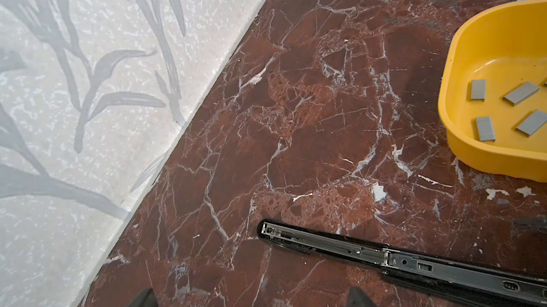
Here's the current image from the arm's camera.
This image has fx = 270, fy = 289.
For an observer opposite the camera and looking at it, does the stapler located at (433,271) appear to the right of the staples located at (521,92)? yes
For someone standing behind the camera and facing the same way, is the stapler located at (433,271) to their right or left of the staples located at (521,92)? left
